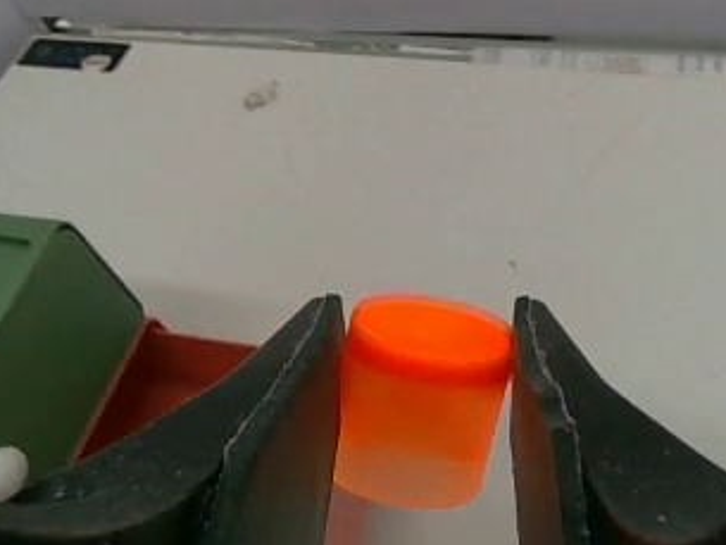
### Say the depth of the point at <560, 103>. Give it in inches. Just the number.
24.9

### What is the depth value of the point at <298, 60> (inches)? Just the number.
29.1

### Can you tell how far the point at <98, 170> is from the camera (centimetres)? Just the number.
73.5

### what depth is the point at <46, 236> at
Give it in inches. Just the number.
14.7

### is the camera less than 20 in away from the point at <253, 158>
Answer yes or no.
no

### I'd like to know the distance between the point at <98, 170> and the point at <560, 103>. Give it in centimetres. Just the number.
35.5

